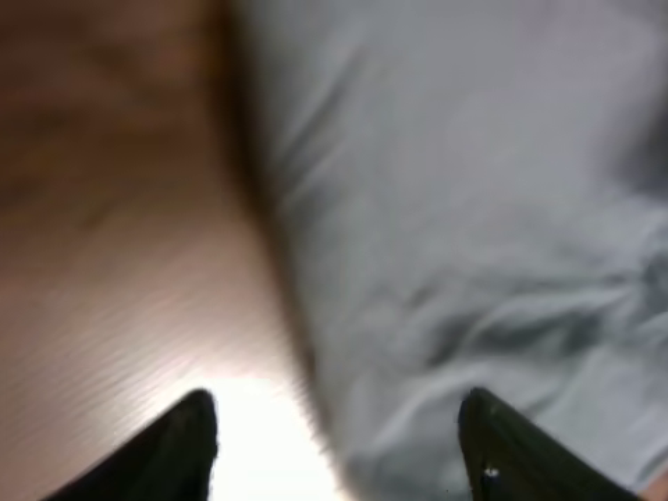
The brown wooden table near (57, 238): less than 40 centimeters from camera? Yes
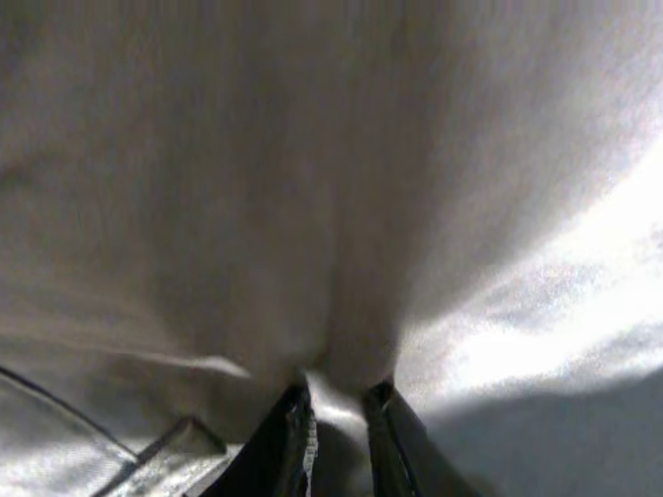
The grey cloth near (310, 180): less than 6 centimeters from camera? No
